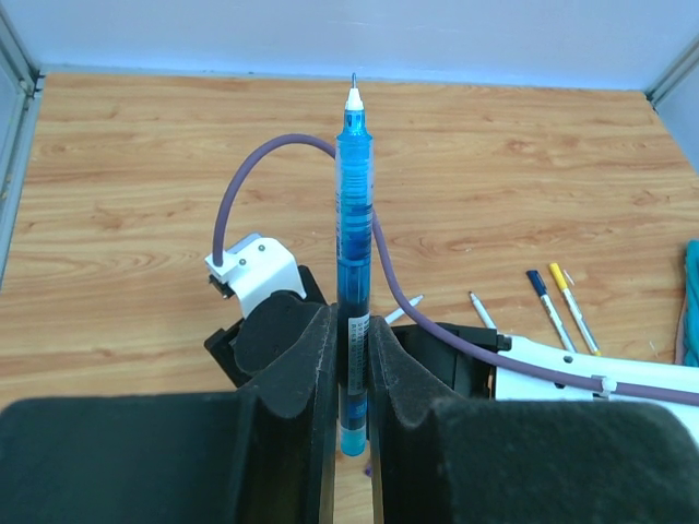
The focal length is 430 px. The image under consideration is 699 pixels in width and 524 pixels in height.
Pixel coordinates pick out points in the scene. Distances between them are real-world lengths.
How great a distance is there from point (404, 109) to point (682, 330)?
1.782 ft

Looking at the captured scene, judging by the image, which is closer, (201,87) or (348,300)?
(348,300)

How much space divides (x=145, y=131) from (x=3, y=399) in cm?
38.3

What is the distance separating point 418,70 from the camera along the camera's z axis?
2.546ft

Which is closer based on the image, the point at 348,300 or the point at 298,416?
the point at 298,416

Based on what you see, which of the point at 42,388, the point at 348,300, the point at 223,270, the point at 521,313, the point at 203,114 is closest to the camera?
the point at 348,300

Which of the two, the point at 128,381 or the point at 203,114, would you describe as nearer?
the point at 128,381

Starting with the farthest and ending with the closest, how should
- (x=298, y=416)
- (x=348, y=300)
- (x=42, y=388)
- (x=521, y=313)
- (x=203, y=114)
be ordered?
(x=203, y=114)
(x=521, y=313)
(x=42, y=388)
(x=348, y=300)
(x=298, y=416)

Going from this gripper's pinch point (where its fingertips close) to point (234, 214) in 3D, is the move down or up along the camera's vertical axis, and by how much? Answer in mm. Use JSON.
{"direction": "up", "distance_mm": 88}

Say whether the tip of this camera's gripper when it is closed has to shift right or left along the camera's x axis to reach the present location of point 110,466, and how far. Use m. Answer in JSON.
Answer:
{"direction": "left", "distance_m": 0.017}

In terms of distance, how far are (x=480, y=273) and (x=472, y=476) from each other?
1.941ft

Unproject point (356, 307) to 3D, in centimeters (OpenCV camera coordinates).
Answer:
(0.0, 1.2, 12.2)

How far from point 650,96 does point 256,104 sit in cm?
85.1

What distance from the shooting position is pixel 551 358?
0.855ft

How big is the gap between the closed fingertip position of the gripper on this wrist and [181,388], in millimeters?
379

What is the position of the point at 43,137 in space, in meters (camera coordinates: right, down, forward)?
(-0.429, -0.177, 0.577)

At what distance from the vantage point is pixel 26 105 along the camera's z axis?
613mm

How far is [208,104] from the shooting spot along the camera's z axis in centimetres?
66.0

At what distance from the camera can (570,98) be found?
83.9 centimetres

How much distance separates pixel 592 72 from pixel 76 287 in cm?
97.0

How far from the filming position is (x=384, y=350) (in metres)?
0.104

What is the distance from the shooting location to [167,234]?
1.776ft

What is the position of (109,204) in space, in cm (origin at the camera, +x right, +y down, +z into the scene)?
(-31.9, -7.9, 54.7)

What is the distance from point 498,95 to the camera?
0.802 meters

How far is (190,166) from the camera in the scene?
59.8 centimetres

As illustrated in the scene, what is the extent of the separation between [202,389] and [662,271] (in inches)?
27.14

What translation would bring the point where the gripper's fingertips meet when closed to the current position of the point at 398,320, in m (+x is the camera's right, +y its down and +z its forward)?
(0.054, 0.050, 0.391)
